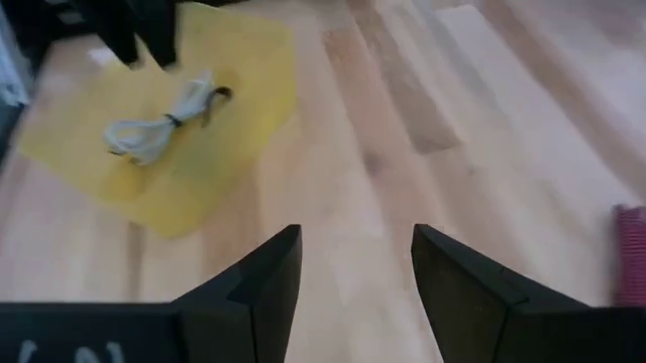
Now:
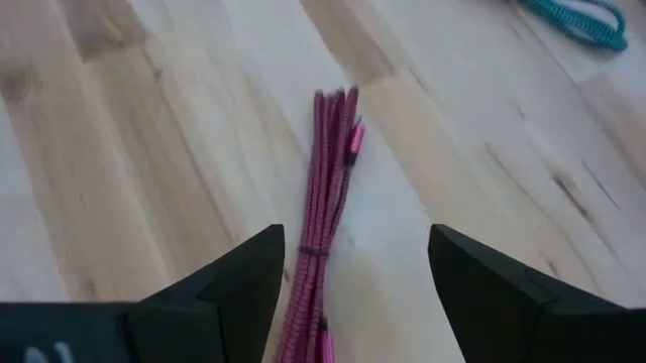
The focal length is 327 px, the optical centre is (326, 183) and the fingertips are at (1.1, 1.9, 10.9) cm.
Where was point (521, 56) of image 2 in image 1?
out of view
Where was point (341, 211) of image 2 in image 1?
out of view
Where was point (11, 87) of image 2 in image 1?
[369, 165]
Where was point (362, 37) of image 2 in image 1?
out of view
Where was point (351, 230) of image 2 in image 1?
out of view
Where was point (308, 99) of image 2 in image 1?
[602, 208]
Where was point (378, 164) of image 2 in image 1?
out of view
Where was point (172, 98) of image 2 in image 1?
[485, 190]
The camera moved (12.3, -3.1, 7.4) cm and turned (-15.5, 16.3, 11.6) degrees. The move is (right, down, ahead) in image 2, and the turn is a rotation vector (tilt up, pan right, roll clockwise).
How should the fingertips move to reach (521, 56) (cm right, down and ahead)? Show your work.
Same point in image 1: out of view, so can't triangulate
Depth by eye: about 20.1 cm
Right of the camera = (x - centre x) * depth / focal length = (521 - 326) * 20.1 / 327 = 12.0 cm
Down from the camera = (y - centre y) * depth / focal length = (56 - 183) * 20.1 / 327 = -7.8 cm
From the fingertips = (right, down, depth) - fingertips = (12.0, -7.8, 20.1) - (1.1, 1.9, 10.9) = (10.9, -9.7, 9.2) cm
If I closed now, would that point be between the fingertips? no
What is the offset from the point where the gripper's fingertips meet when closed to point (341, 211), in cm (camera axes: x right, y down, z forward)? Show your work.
Same point in image 1: out of view, so can't triangulate
Depth by eye: about 16.4 cm
Right of the camera = (x - centre x) * depth / focal length = (341 - 326) * 16.4 / 327 = 0.8 cm
Down from the camera = (y - centre y) * depth / focal length = (211 - 183) * 16.4 / 327 = 1.4 cm
From the fingertips = (right, down, depth) - fingertips = (0.8, 1.4, 16.4) - (1.1, 1.9, 10.9) = (-0.3, -0.5, 5.5) cm
If I closed now, would that point be between the fingertips? no
